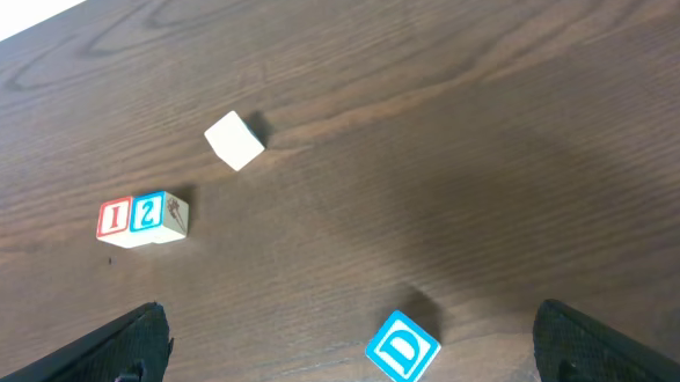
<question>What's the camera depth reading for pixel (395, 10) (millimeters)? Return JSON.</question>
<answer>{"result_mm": 336}</answer>
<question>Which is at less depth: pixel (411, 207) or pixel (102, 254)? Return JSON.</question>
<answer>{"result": "pixel (411, 207)"}</answer>
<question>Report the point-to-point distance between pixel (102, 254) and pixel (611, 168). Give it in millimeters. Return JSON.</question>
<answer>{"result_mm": 390}</answer>
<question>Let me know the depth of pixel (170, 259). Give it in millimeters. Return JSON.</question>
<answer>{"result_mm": 299}</answer>
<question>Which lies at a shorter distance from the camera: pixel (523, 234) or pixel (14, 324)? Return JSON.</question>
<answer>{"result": "pixel (523, 234)"}</answer>
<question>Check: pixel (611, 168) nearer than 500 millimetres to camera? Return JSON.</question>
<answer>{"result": true}</answer>
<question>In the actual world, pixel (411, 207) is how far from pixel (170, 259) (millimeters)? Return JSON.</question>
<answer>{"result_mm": 193}</answer>
